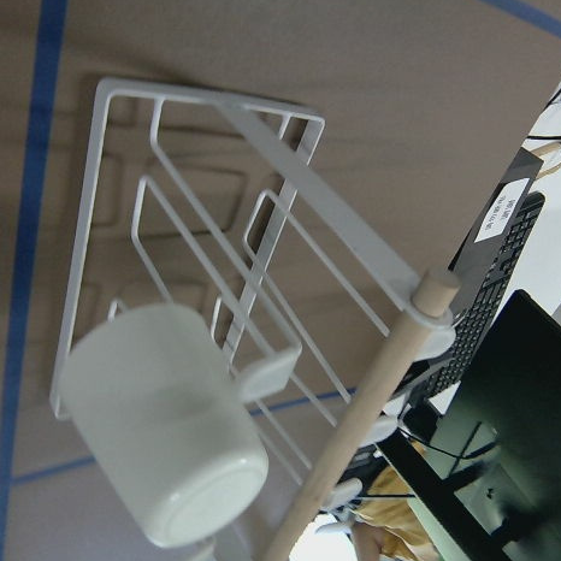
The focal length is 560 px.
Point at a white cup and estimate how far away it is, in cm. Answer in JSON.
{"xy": [157, 426], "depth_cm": 22.0}
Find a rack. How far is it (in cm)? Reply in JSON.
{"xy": [338, 231], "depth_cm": 22.6}
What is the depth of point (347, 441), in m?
0.24
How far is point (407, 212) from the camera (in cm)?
47.0
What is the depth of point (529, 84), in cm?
44.9
